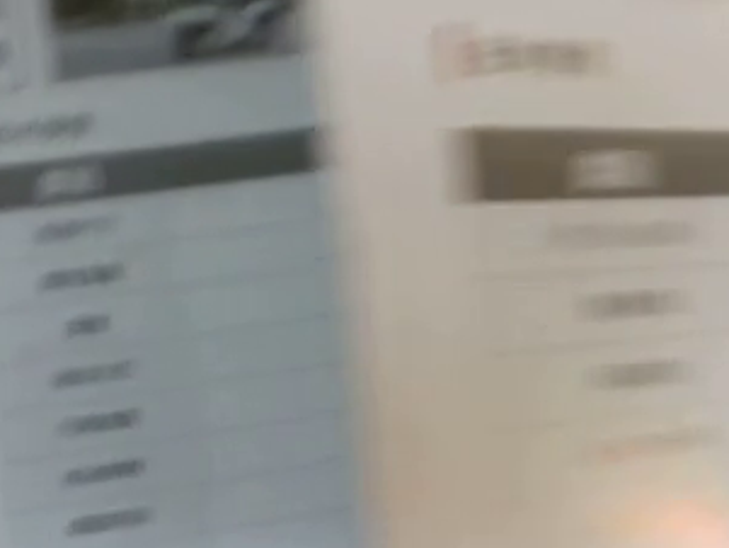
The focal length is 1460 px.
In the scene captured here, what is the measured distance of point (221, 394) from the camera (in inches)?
9.87

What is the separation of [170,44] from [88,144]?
23 mm

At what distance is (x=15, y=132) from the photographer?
0.262 meters

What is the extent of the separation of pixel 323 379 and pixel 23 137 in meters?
0.067

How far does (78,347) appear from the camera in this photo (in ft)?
0.827

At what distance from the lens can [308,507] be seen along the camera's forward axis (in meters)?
0.249

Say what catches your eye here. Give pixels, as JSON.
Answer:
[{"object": "blurred page", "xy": [664, 391]}]

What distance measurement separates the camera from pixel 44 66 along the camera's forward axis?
264 mm

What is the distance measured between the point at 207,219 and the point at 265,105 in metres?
0.023

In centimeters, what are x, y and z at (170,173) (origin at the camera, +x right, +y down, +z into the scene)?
(-3.3, -1.7, 25.9)

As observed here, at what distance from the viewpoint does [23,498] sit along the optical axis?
0.250 meters

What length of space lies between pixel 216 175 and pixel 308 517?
0.202 ft

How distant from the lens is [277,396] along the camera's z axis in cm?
25.2

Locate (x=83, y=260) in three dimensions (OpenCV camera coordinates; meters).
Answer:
(-0.048, -0.002, 0.255)

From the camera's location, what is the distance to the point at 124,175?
0.847 feet
